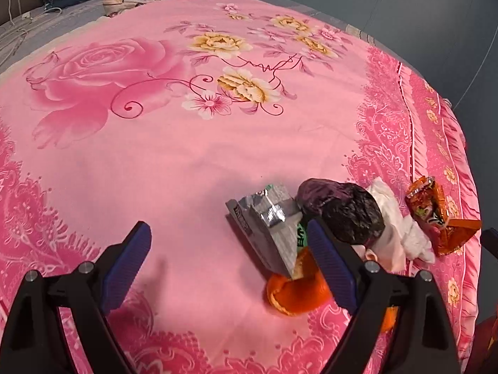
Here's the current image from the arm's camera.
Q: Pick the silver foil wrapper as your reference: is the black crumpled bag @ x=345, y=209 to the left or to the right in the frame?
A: right
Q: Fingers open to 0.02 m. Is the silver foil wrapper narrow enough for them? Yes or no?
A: no
